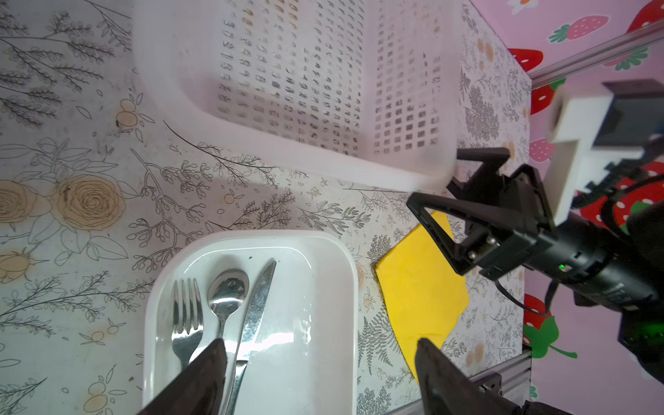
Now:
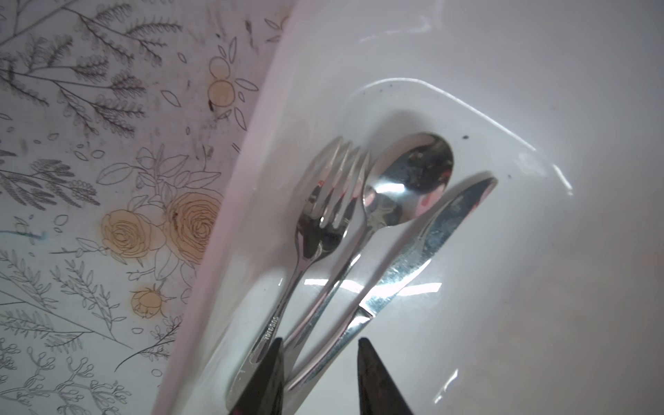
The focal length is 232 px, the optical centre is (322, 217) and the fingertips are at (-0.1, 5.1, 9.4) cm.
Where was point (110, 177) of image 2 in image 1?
[2, 152]
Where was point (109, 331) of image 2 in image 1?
out of view
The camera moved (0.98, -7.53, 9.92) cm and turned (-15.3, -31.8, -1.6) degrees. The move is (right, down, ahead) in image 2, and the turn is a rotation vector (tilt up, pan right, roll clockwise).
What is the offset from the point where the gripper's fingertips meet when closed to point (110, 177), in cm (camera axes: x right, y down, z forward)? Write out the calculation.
Match in image 1: (2, 152)
Lens distortion: small
Without the rotation = (2, 152) rotated by (15.3, 31.8, 1.6) degrees = (217, 114)
Disparity in x = 217 - 110 = 107 px
Pixels from centre = 217 - 322 = -105 px
Depth = (focal length * move right - pixels from centre * move ahead) / disparity = (232 * 0.98 - (-105) * 9.92) / 107 = (227.36 - (-1041.6)) / 107 = 1268.96 / 107 = 11.9 cm
Right of the camera = (x - centre x) * depth / focal length = (110 - 322) * 11.9 / 232 = -10.9 cm
Down from the camera = (y - centre y) * depth / focal length = (177 - 217) * 11.9 / 232 = -2.1 cm
Offset = (right, down, depth) - fingertips = (-10.9, -2.1, 11.9) - (-0.1, 5.1, 9.4) = (-10.8, -7.2, 2.5) cm
Would closing now pinch that exact spot? no
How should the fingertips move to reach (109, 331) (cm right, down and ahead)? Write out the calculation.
Match in image 1: out of view, so can't triangulate
Estimated depth: about 14.2 cm
Right of the camera: about -13.1 cm
Down from the camera: about 6.5 cm
Offset = (right, down, depth) - fingertips = (-13.1, 6.5, 14.2) - (-0.1, 5.1, 9.4) = (-13.0, 1.4, 4.8) cm
Would closing now pinch that exact spot? no
